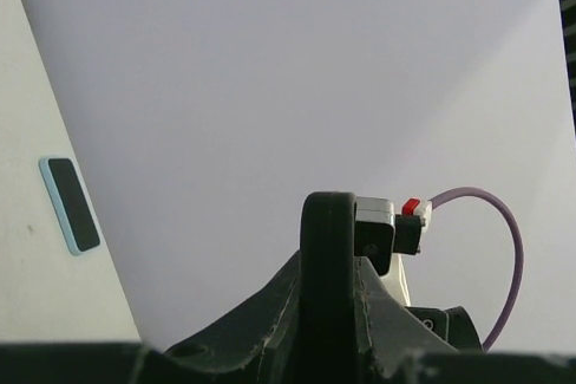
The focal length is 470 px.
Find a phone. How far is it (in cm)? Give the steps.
Location: (59, 171)
Endpoints: (53, 158), (87, 251)
Size in the image = sqrt((87 - 53)^2 + (251 - 158)^2) = 99 px
True size: about 14.8 cm
Depth = focal length * true size / size in the image = 470 * 14.8 / 99 = 70.3 cm
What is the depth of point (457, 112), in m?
0.91
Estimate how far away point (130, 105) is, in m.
0.82
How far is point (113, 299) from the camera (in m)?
0.77
